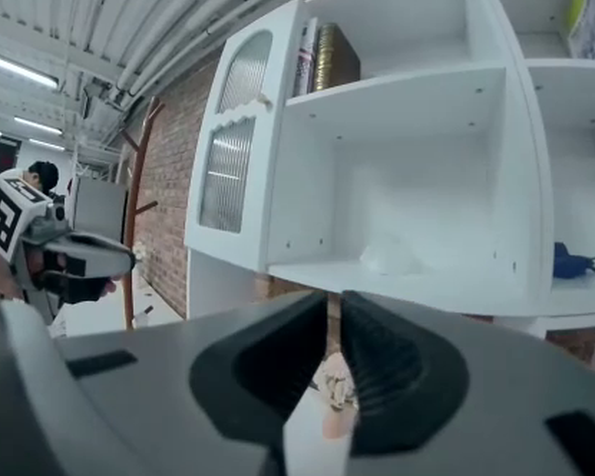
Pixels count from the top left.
**Report the depth difference of the spot at pixel (243, 7) with respect to the spot at pixel (502, 228). Use inches. Roughly is fine.**
21 in.

**Looking at this photo, is the spot at pixel (204, 89) farther from the camera than the spot at pixel (436, 81)? (Y/N)**
Y.

**Which of the spot at pixel (181, 32) or the spot at pixel (460, 210) is the shorter distance from the camera?**
The spot at pixel (460, 210).

**Please report the distance between the lens and the spot at pixel (469, 210). Use inches. Roughly is fine.**
15 in.

**How far are the spot at pixel (181, 32) and the spot at pixel (204, 89) from each other (inches)? Roughly is fine.**
18 in.

